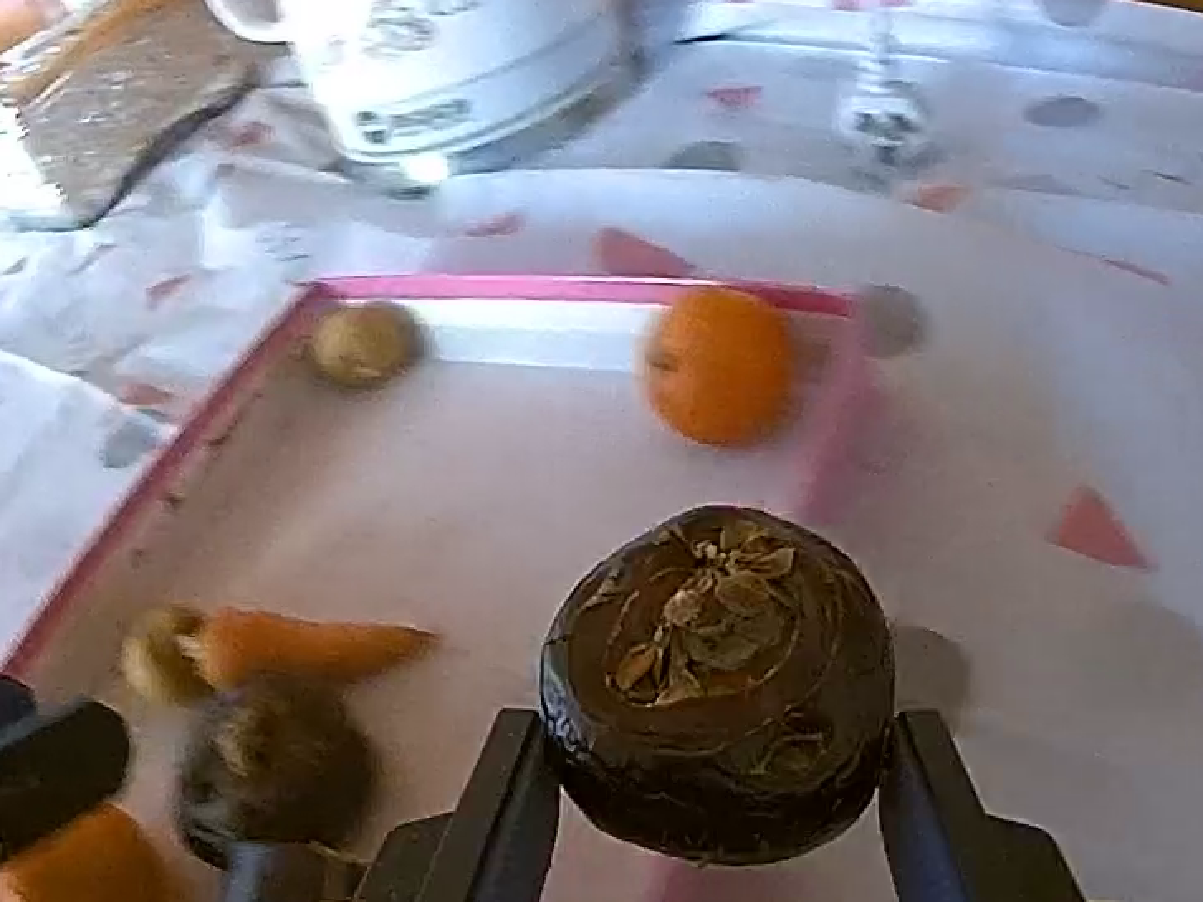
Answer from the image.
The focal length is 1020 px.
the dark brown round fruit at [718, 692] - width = 4.0 cm
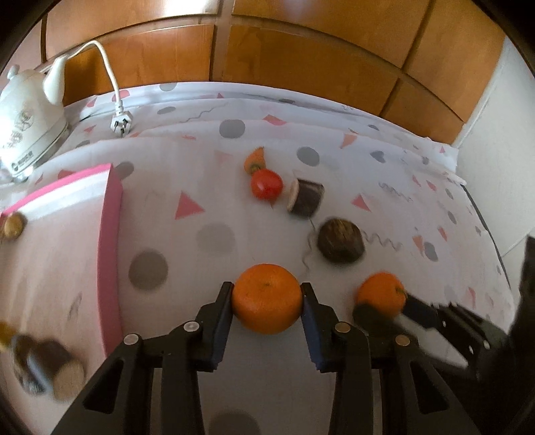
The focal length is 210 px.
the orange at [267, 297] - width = 3.7 cm
